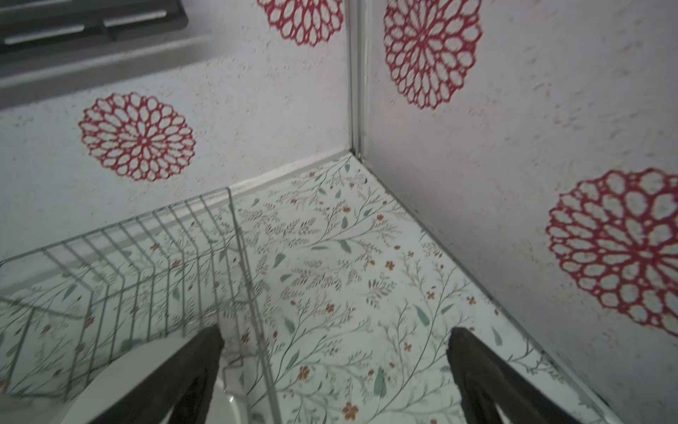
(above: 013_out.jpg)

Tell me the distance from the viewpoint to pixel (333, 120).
63 cm

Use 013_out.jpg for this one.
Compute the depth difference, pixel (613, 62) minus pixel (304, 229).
-28 cm

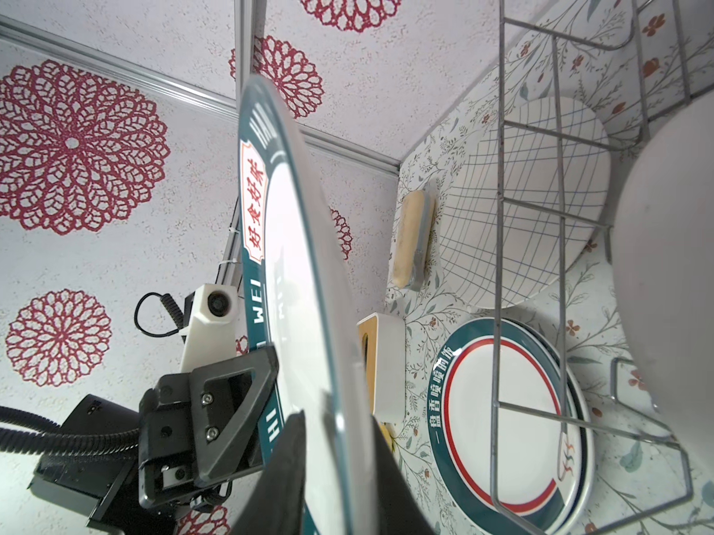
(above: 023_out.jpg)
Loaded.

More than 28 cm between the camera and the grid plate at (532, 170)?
Yes

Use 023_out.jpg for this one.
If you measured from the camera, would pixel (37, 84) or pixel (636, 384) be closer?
Pixel (636, 384)

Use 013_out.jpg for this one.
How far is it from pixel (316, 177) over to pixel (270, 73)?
24 cm

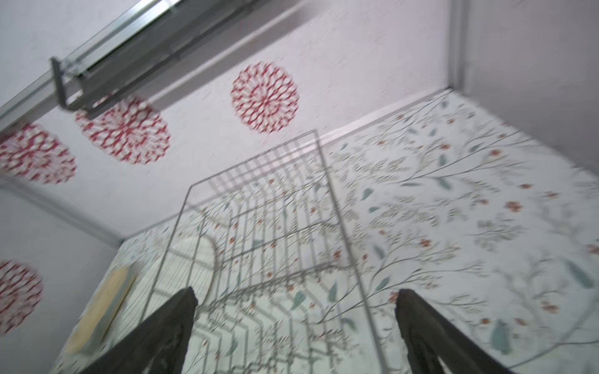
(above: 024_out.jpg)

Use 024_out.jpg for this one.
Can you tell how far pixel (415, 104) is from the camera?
53 cm

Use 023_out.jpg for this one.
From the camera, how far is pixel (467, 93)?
59 cm

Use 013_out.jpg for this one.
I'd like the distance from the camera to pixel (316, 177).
60 cm

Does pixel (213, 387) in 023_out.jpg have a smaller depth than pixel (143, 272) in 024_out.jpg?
Yes

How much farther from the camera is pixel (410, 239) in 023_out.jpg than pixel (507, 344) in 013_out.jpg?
23 cm

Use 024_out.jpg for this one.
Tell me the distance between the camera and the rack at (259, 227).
50 cm

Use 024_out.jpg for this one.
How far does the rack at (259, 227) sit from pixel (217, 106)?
31 cm

